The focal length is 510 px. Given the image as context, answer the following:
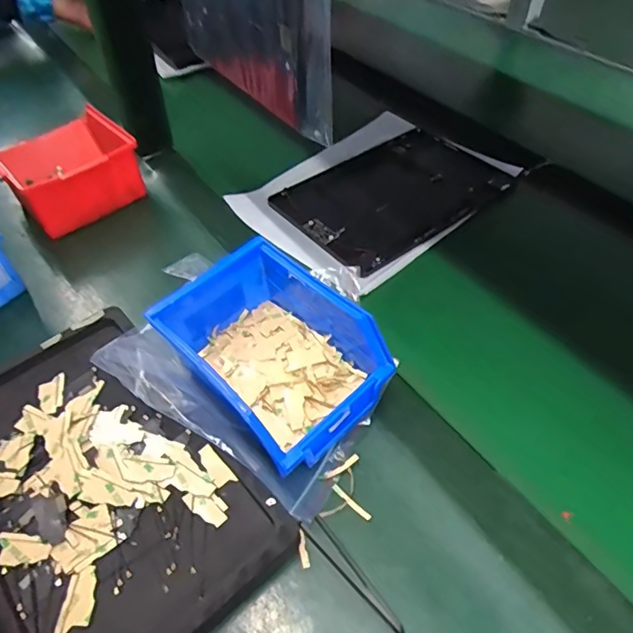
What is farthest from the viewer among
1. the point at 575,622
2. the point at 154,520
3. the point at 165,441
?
the point at 165,441

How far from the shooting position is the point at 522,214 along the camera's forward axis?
1.935ft

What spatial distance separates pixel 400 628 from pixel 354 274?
0.27 meters

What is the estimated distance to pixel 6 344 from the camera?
0.48 metres

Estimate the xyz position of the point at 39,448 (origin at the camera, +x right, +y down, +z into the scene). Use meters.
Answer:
(-0.195, 0.093, 0.358)

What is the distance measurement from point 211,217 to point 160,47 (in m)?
0.37

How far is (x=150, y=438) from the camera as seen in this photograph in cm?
35.6

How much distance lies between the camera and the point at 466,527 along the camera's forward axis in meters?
0.31

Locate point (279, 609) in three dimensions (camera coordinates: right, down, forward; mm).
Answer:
(-21, 168, 292)

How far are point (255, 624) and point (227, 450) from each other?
0.10m

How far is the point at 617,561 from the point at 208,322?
0.32 m

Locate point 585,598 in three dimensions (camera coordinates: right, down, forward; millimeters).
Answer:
(149, 156, 282)

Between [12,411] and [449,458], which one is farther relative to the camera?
[12,411]

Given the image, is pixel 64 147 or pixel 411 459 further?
pixel 64 147

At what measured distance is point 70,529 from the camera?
1.035ft

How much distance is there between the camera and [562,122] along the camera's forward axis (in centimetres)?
99.4

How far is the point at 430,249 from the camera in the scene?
50.8 centimetres

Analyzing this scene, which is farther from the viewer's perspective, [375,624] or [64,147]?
[64,147]

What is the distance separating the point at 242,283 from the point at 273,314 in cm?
3.4

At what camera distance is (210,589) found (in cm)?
28.4

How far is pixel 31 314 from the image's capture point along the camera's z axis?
0.49 m

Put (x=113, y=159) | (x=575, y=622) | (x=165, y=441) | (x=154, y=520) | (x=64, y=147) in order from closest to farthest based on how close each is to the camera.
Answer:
(x=575, y=622) < (x=154, y=520) < (x=165, y=441) < (x=113, y=159) < (x=64, y=147)
